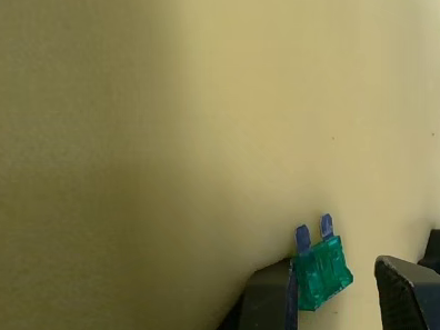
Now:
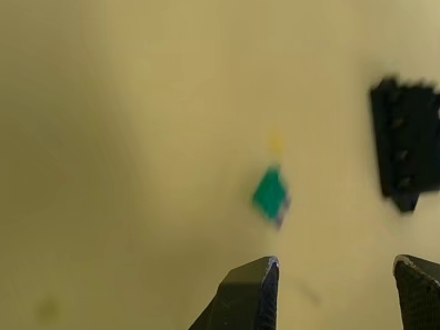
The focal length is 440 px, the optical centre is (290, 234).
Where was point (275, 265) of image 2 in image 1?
on the gripper
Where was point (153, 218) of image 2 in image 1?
out of view
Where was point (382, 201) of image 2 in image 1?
out of view
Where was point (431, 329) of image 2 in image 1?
on the gripper
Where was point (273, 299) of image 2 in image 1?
on the gripper
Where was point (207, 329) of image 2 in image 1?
on the gripper
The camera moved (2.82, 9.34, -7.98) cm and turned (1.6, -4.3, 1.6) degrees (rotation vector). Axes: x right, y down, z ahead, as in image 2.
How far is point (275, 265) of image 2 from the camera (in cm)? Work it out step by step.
Same point in image 1: it moves with the camera, so can't triangulate
Estimated depth ≈ 9.8 cm
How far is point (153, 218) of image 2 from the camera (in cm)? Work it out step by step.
Same point in image 1: out of view, so can't triangulate
Estimated depth ≈ 12.0 cm
